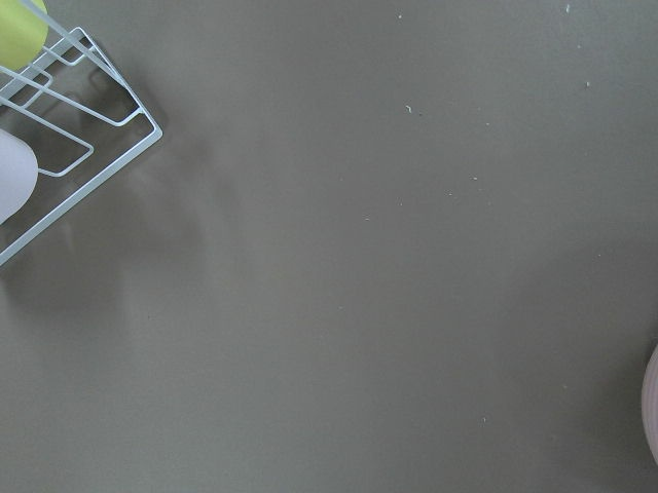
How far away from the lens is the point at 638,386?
388 mm

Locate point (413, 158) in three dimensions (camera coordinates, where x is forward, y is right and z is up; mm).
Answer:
(418, 74, 79)

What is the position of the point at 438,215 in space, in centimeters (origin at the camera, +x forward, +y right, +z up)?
(41.3, 9.4, 3.0)

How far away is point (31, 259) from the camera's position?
0.440 meters

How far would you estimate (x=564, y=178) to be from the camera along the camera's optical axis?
1.333ft

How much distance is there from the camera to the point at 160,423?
417 millimetres

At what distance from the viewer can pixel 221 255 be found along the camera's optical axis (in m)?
0.425

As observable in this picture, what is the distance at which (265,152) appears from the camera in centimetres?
43.0

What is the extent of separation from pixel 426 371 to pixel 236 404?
16.4 cm

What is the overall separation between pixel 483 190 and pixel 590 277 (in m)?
0.114

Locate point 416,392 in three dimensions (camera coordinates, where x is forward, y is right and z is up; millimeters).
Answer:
(402, 73, -121)

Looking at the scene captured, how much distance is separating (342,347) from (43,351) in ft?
0.889

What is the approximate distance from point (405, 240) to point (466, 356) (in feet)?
0.360

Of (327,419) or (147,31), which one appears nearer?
(327,419)

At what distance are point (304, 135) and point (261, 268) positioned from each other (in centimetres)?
12.5

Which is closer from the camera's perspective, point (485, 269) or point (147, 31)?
point (485, 269)

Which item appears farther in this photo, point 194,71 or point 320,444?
point 194,71

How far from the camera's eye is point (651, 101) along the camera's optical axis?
0.405 m

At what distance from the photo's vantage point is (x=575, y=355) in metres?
0.394

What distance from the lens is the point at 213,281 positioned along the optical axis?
16.69 inches

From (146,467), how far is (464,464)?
0.271 meters
